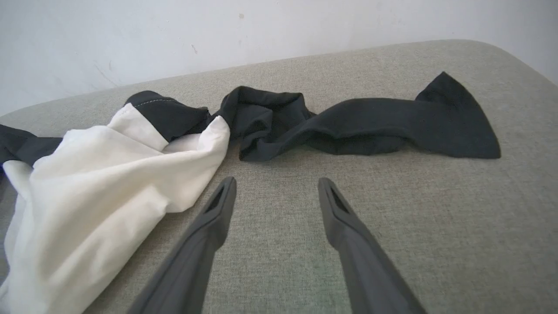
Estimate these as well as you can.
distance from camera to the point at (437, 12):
389 mm
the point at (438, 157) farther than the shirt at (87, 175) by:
30 mm
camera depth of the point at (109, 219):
154 mm
